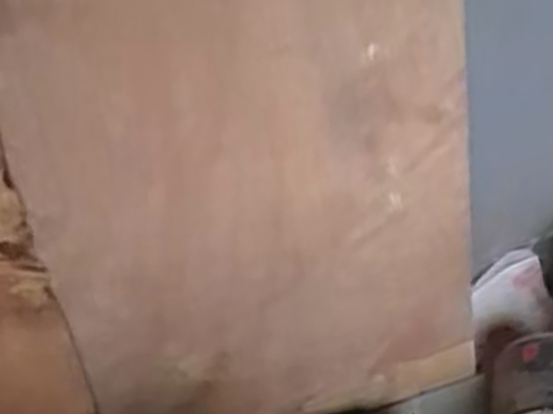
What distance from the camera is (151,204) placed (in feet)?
2.70

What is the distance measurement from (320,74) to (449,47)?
0.13 m

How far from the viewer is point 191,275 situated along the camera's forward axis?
0.82 meters

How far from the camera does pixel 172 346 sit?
844 millimetres

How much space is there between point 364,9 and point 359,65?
44 millimetres

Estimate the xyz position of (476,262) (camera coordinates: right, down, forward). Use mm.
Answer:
(213, 58, 1095)

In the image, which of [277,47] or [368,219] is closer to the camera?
[277,47]

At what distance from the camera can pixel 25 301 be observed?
0.75 m

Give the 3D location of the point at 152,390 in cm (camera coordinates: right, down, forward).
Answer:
(-10.1, 15.0, 86.1)

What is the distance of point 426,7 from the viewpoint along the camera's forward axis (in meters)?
0.88

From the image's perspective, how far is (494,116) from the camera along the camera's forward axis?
0.99 metres

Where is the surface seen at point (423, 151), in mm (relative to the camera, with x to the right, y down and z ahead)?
(127, -48, 901)

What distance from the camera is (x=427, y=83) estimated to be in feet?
2.90

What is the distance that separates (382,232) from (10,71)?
0.34 m

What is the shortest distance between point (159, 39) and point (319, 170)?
157 millimetres

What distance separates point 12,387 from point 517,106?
0.54 metres

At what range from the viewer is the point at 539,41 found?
1.00 metres

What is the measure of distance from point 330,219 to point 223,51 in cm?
17.0

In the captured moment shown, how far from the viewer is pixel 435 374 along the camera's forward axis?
0.98 meters
